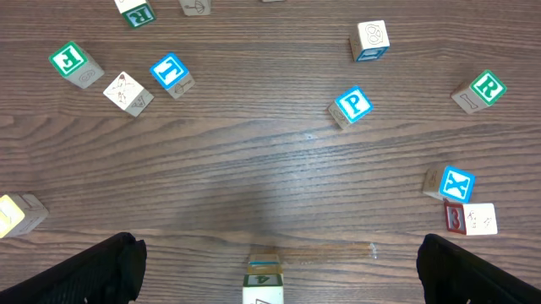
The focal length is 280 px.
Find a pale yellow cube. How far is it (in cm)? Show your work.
Pixel: (17, 214)
Opposite edges: (24, 193), (24, 234)
Span in the image = 234 - 193 = 41 px
Actual span ≈ 4.0 cm
Depth = focal length * actual span / span in the image = 280 * 4.0 / 41 = 27.3 cm
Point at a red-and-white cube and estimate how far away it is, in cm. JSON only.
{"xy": [472, 219], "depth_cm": 26.5}
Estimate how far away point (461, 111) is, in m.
0.311
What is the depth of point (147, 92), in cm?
28.8
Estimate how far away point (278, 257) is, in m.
0.285
